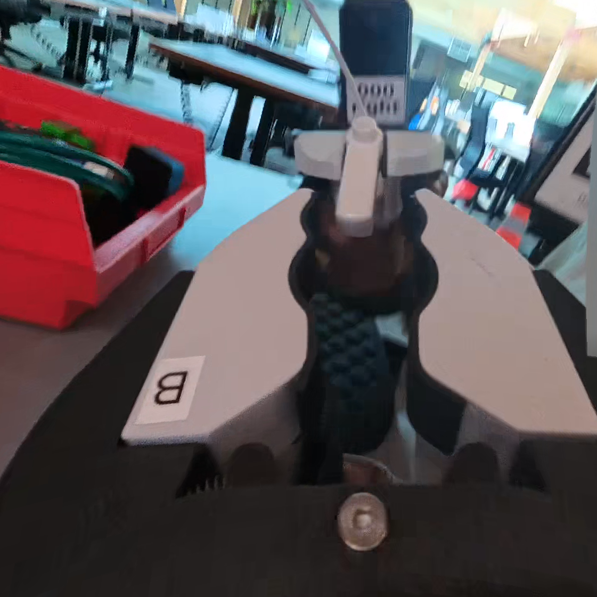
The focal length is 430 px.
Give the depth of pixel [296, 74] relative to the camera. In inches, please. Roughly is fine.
Roughly 95 in.

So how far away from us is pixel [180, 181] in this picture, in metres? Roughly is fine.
About 0.40 m from the camera.

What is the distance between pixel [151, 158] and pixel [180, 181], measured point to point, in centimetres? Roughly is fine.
Just about 3 cm.

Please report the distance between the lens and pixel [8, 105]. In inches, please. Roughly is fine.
16 in from the camera.

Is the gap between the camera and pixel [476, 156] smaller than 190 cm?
no

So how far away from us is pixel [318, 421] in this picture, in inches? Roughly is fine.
Estimated at 10 in.

